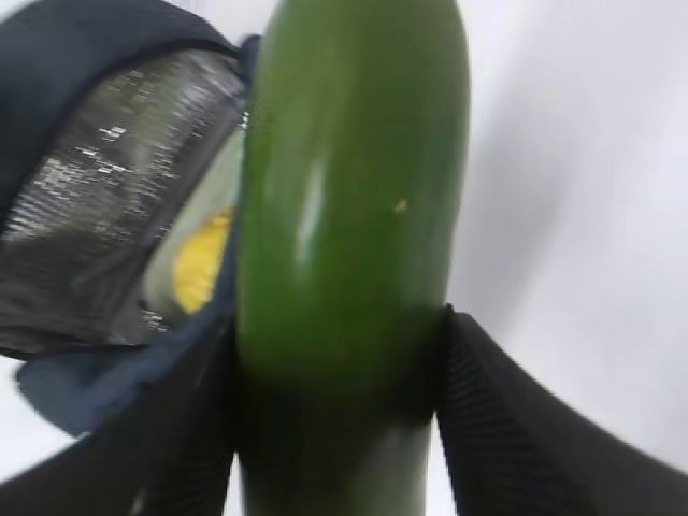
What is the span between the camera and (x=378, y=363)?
0.313 feet

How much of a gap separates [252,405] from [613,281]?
29.9 cm

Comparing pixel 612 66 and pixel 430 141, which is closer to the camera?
pixel 430 141

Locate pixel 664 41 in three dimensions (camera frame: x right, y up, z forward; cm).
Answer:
(21.8, 13.4, 36.3)

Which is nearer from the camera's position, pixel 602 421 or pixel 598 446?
pixel 598 446

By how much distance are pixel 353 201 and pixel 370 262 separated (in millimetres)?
11

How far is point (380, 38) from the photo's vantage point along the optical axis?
88 mm

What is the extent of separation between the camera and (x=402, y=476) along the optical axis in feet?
0.357

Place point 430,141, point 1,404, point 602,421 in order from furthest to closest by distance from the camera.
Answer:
1. point 1,404
2. point 602,421
3. point 430,141

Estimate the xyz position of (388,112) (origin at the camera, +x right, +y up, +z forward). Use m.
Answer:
(0.007, 0.021, 0.088)

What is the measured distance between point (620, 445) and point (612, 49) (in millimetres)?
372

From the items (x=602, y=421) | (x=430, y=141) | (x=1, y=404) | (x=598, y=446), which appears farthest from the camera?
(x=1, y=404)

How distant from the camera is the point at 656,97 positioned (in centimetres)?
35.7

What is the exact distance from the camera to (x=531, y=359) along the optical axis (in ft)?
1.103

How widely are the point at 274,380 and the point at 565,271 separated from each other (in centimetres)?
29.2

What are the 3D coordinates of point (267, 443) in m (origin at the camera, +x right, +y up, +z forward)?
(-0.015, -0.039, 0.101)

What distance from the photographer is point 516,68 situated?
0.387m

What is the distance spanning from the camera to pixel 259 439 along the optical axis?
0.334 ft

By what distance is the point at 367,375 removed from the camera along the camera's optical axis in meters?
0.095

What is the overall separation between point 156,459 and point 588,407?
31.5 cm

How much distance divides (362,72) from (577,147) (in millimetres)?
317

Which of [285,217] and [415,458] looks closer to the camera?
[285,217]

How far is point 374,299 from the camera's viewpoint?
92 millimetres
